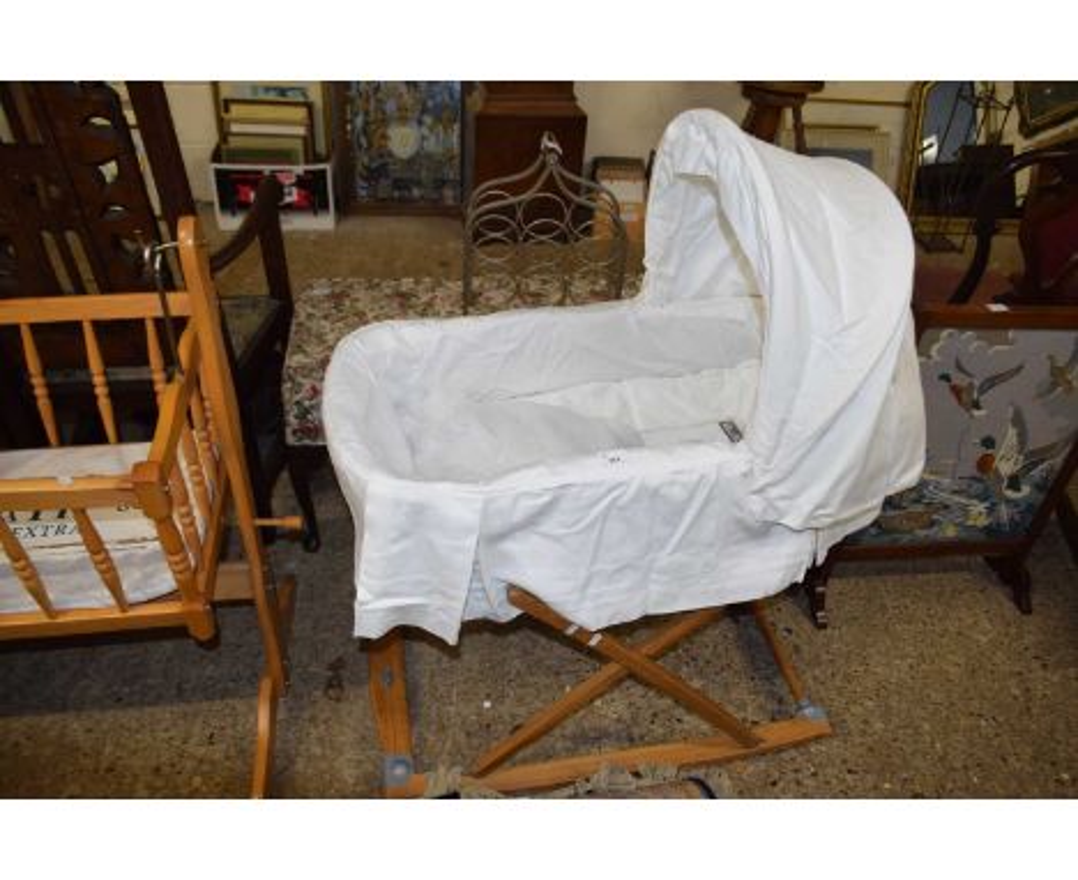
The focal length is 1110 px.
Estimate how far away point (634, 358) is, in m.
2.129
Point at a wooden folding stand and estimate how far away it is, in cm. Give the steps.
Location: (586, 694)
Endpoints: (378, 722), (807, 699)
Size in the image = √((807 − 378)² + (722 − 699)²) = 430 px
True size ≈ 72.9 cm
Distance = focal length × true size ÷ size in the image = 1110 × 72.9 ÷ 430 = 188.2 cm
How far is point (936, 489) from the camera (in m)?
2.095
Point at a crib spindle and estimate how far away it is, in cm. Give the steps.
Location: (171, 544)
Endpoints: (141, 461), (206, 636)
Size in the image = √((206 − 141)² + (636 − 461)²) = 187 px
True size ≈ 24.9 cm
Distance = focal length × true size ÷ size in the image = 1110 × 24.9 ÷ 187 = 147.8 cm
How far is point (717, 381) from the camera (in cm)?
221.3
